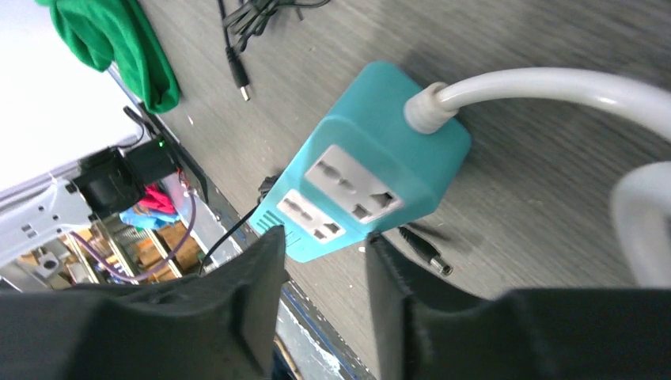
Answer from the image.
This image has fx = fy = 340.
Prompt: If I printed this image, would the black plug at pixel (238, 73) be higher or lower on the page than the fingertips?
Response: Higher.

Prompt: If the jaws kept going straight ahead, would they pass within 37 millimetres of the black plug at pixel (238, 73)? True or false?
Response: False.

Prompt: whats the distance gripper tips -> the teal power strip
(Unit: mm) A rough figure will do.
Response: 42 millimetres.

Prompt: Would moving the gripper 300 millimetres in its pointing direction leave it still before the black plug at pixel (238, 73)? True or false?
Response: False.

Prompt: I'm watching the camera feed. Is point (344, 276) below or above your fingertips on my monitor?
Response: Below.

